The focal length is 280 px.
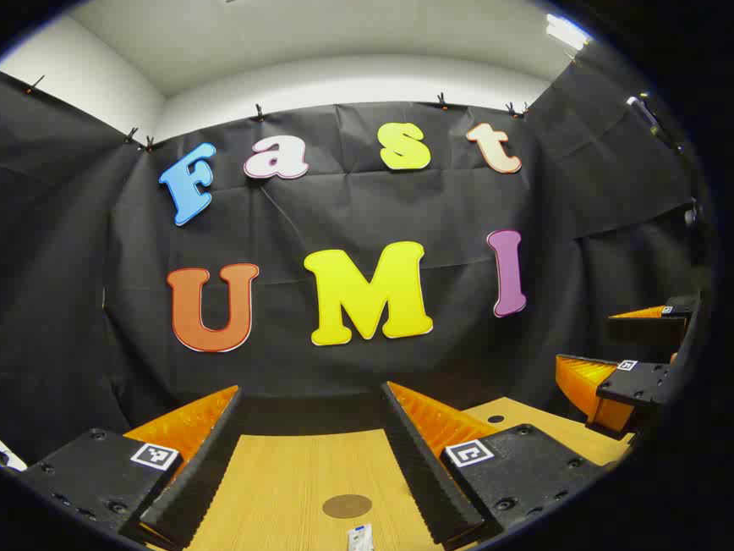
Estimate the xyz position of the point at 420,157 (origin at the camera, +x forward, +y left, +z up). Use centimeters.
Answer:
(83.7, -20.0, 45.4)

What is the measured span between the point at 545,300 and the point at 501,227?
0.28 metres

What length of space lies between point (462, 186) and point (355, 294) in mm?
529

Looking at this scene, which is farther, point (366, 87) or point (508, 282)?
point (366, 87)

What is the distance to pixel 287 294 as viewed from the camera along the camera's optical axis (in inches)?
28.02

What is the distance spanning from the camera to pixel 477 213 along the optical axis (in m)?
0.78

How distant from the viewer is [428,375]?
2.436 feet

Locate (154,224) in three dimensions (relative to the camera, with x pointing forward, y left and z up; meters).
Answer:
(0.682, 0.698, 0.200)

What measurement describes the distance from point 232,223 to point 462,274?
2.336ft

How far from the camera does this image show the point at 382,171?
82.4 centimetres

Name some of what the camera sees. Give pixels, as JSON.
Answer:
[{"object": "toothpaste", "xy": [360, 548]}, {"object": "round coaster", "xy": [347, 505]}]

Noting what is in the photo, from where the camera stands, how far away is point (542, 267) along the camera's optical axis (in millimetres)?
701

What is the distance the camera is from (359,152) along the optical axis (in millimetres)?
822

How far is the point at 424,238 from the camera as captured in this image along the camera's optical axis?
78.7cm

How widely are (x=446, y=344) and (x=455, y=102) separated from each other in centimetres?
113.0

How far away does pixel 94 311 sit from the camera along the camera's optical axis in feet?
1.72

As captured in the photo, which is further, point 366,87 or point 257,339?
point 366,87

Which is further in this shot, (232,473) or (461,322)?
(461,322)
